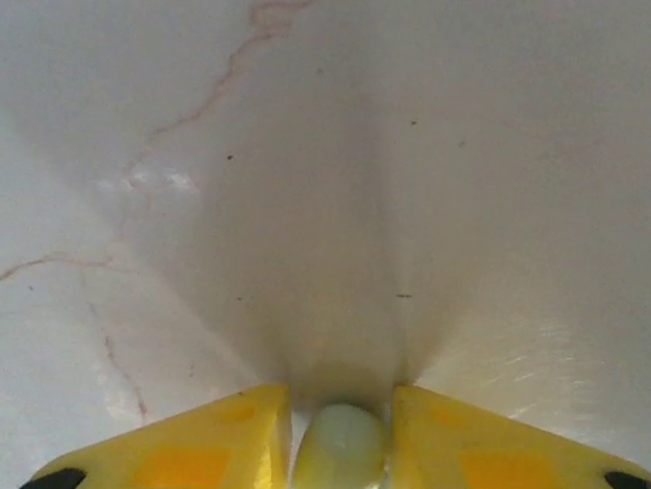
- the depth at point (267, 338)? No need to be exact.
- Its depth is about 3 in.
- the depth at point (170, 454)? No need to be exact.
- Its depth is about 3 in.
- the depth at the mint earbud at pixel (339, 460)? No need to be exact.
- Its depth is about 3 in.
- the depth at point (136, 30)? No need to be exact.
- Its depth is about 2 in.
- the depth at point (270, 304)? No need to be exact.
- Its depth is about 3 in.
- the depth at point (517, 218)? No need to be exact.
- Its depth is about 3 in.
